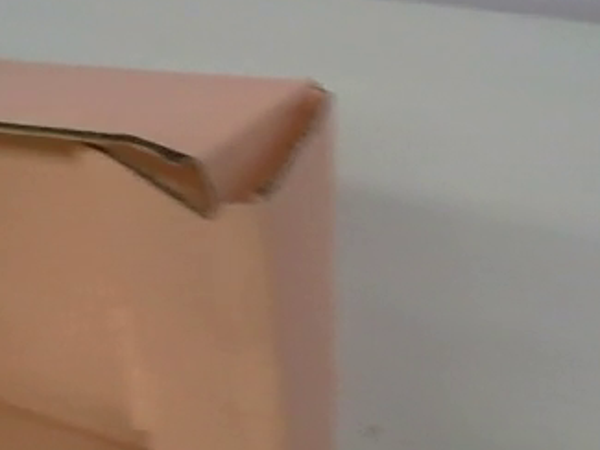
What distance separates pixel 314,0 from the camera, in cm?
49 centimetres.
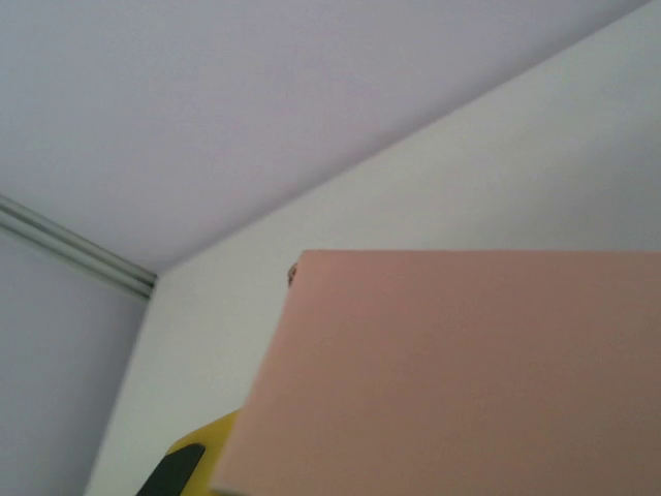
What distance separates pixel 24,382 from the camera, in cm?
51 centimetres.
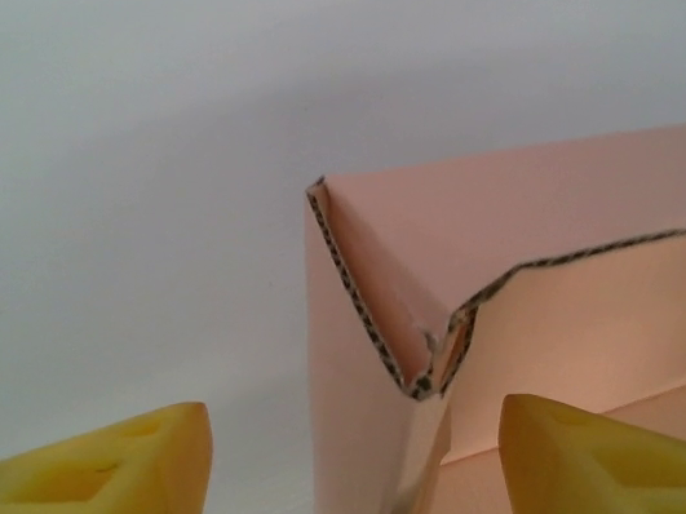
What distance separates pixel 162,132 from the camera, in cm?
29 centimetres.
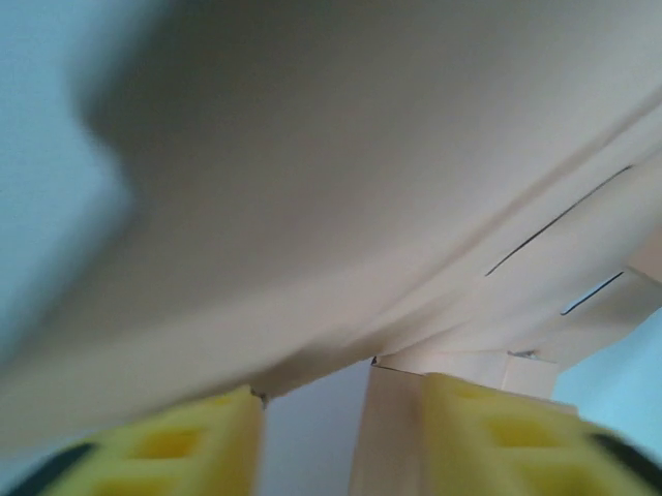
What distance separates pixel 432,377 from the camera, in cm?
9 centimetres.
